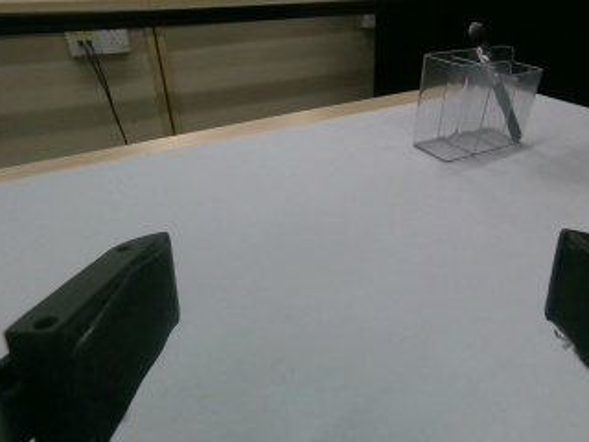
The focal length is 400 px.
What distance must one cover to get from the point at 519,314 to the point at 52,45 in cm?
144.5

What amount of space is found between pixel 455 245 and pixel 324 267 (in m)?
0.104

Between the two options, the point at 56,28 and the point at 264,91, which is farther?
the point at 264,91

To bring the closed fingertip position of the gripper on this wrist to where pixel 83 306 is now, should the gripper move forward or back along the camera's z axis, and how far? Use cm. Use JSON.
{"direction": "back", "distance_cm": 4.9}

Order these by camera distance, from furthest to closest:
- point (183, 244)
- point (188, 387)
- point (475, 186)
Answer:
point (475, 186)
point (183, 244)
point (188, 387)

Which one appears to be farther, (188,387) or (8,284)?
(8,284)

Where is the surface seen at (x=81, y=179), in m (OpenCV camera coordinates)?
(-0.204, -0.040, 0.400)

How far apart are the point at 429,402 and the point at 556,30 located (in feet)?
3.824

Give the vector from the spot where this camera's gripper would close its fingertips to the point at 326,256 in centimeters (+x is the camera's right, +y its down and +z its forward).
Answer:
(0.6, 1.9, 17.8)

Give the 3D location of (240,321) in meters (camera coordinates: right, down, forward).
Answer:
(-0.032, 0.060, 0.242)

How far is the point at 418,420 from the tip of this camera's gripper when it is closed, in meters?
0.121

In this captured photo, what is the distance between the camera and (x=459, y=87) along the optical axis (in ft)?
1.237

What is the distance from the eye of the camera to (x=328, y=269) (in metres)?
0.279

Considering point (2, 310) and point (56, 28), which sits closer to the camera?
point (2, 310)

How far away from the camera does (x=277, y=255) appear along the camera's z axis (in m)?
0.295

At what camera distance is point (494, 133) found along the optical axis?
1.394 ft

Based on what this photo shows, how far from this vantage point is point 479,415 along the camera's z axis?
0.609 ft

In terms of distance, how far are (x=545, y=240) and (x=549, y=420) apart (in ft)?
0.532

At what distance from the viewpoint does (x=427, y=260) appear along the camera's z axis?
285mm

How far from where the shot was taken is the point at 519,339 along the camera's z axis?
8.75 inches

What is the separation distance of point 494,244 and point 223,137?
0.374m

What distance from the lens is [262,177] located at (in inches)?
15.63

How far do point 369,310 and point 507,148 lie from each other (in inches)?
12.47

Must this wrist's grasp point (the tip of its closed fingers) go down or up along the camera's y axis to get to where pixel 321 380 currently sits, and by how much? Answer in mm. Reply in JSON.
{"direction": "down", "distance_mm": 75}

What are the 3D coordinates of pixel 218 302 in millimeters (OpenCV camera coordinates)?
(-47, 52, 255)

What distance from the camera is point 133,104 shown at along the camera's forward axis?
144.6cm

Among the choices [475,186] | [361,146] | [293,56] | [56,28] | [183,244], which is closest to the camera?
[183,244]
